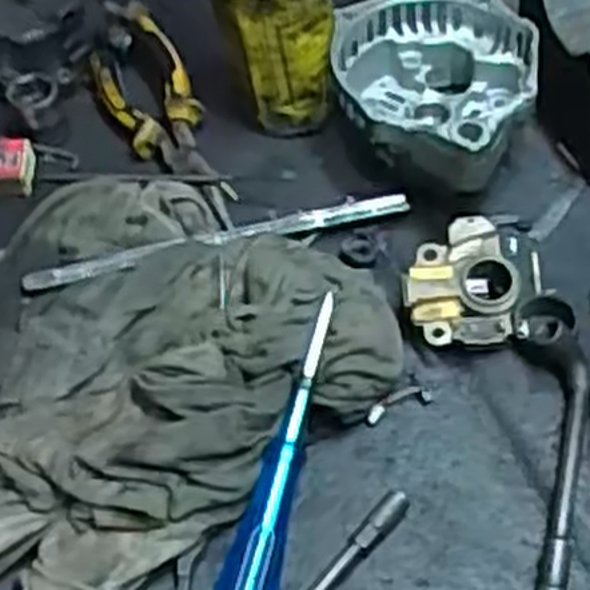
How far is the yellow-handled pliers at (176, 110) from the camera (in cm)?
68.7
